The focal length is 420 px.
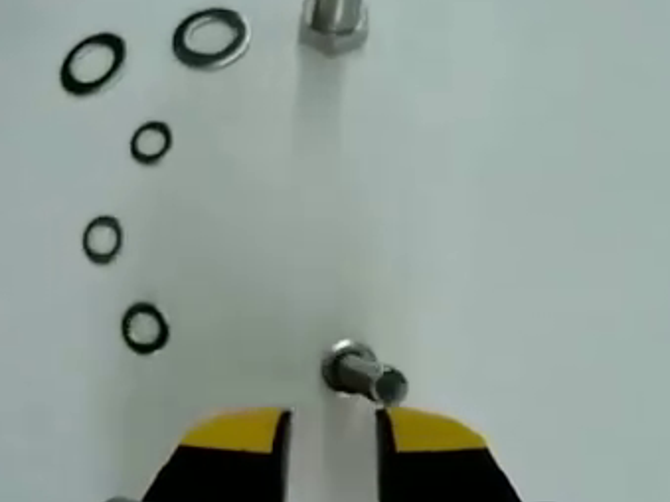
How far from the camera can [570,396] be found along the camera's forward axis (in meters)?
0.154

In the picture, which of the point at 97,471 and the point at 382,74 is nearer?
the point at 97,471

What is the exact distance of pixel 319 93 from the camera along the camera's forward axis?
0.542ft

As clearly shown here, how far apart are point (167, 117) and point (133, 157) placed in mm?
21

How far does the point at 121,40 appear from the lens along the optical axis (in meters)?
0.159

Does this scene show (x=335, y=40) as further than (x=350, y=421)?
Yes

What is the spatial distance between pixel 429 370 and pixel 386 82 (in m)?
0.120

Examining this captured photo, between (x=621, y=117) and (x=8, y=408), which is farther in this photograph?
(x=621, y=117)

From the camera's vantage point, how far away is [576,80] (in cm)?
18.7

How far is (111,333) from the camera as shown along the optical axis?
0.137 m

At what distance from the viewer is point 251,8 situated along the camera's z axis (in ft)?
0.559

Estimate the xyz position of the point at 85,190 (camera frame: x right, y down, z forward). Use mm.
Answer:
(-99, -23, 145)

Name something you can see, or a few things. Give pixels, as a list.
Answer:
- small bolt [364,376]

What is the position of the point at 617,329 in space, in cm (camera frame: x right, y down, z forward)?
(13.3, 3.9, 16.3)

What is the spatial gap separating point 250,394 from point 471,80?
164mm

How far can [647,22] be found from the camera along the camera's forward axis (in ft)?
0.707

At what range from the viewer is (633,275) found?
6.67 inches

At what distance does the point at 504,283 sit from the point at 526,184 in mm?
46
